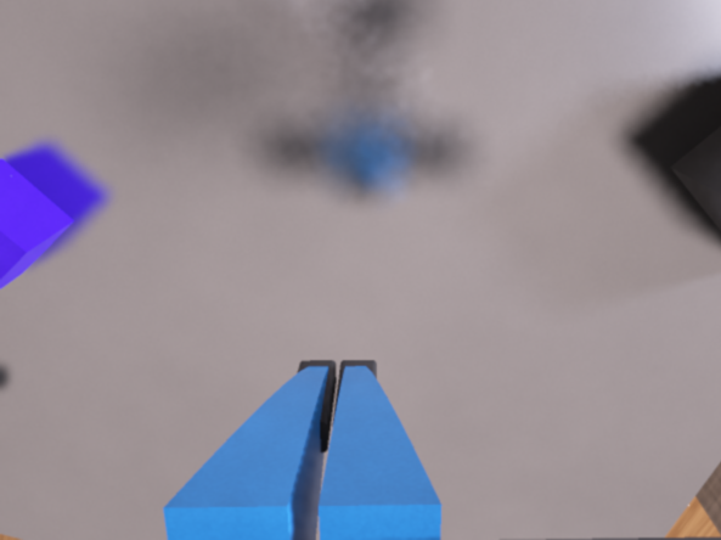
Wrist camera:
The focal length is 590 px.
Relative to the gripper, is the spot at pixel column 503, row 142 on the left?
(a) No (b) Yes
a
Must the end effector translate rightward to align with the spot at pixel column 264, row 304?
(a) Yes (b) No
b
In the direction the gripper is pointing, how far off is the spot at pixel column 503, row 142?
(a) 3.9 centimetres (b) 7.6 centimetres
b
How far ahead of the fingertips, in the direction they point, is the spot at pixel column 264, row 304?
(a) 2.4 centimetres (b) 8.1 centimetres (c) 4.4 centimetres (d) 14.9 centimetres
b
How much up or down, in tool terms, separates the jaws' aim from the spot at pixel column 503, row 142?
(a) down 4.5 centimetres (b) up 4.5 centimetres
b
